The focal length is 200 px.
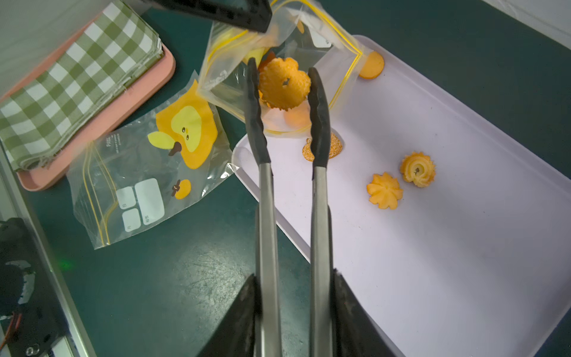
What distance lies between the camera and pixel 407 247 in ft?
0.791

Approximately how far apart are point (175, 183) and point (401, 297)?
1.088ft

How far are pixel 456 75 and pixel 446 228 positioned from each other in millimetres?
205

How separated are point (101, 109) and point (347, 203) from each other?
43.6 cm

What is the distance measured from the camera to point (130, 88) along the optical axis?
1.150 feet

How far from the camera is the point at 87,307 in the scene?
0.279 meters

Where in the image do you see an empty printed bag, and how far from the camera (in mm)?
[148, 173], 309 mm

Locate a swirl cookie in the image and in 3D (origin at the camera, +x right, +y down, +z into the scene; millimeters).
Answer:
(417, 169), at (161, -5, 259)

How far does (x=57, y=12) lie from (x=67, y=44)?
0.147 feet

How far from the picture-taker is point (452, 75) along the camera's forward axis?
0.288m

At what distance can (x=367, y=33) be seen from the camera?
32.3 centimetres

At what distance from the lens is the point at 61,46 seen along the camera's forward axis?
1.219 ft

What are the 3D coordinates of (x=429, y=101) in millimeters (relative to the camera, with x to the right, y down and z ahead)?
(192, -94, 281)

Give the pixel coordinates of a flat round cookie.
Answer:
(371, 65)

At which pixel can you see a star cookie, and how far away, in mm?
(384,191), 250 mm

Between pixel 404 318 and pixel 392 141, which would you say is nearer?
pixel 404 318

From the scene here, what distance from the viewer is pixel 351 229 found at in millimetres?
254

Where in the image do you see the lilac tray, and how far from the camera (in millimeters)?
(448, 246), 236 millimeters

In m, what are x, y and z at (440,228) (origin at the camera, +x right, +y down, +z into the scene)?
(0.178, 0.062, 0.241)

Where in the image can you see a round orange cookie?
(284, 83)

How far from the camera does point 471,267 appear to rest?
228mm

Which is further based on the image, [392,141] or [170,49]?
[170,49]
